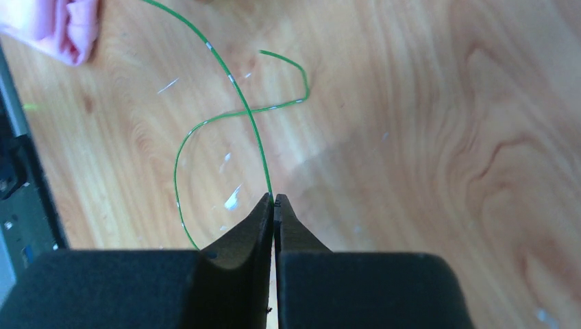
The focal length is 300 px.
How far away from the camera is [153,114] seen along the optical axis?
0.710 feet

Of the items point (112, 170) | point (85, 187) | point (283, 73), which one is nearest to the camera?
point (283, 73)

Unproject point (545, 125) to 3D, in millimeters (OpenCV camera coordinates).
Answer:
(97, -14, 110)

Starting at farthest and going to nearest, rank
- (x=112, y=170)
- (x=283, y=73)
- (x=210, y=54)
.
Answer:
(x=112, y=170)
(x=210, y=54)
(x=283, y=73)

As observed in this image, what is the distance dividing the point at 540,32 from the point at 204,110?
0.558 feet

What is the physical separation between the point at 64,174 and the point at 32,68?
0.116m

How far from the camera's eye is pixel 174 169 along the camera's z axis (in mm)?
212

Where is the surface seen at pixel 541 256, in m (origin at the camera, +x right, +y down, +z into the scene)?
(0.100, 0.037, 0.114)

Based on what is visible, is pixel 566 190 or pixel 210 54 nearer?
pixel 566 190

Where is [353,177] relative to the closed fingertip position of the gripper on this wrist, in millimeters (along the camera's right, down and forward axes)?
(39, -12, -1)

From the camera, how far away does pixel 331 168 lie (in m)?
0.153

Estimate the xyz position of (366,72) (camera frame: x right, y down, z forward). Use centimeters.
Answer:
(3.7, -4.3, 14.0)

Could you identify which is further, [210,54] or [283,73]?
[210,54]

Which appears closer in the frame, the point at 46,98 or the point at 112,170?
the point at 112,170

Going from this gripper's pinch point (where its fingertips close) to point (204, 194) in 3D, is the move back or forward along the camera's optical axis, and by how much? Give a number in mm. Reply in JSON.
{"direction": "forward", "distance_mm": 50}

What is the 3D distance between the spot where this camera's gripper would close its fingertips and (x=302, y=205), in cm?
2.1

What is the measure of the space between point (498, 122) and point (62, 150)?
353 millimetres

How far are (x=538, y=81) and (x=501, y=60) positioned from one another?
0.015 meters

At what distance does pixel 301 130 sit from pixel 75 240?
278mm

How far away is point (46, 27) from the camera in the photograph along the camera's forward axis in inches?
8.97

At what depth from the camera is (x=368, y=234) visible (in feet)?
0.483

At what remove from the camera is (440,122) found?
127mm

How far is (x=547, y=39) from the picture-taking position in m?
0.107

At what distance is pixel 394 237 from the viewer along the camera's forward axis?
141mm

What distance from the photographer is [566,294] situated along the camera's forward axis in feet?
0.368

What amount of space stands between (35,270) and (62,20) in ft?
0.908

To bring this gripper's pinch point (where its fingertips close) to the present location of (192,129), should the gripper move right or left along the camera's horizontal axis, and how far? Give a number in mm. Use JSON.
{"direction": "left", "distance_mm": 58}
